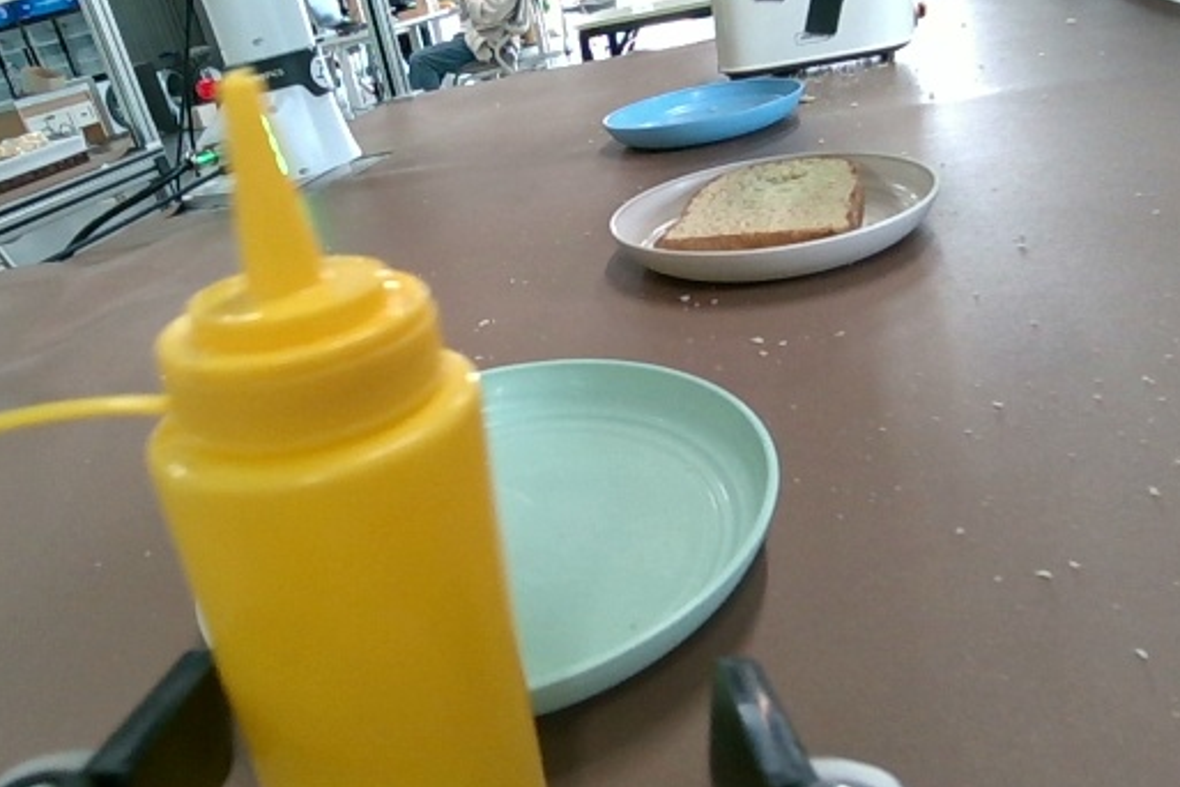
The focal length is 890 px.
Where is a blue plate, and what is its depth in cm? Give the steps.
Position in the image: (700, 125)
Opposite edges: (613, 134), (802, 93)
Apparent size = √((802 - 613)² + (134 - 93)²) = 193 px
True size ≈ 17.9 cm
Distance from the camera = focal length × true size / apparent size = 890 × 17.9 / 193 = 82.5 cm
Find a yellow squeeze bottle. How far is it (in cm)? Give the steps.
Position in the image: (316, 445)
Opposite edges: (172, 527), (489, 473)
Apparent size = √((489 - 172)² + (527 - 473)²) = 322 px
True size ≈ 4.0 cm
Distance from the camera = focal length × true size / apparent size = 890 × 4.0 / 322 = 11.1 cm
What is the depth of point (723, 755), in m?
0.141
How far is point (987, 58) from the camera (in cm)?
93.1
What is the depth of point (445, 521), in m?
0.114
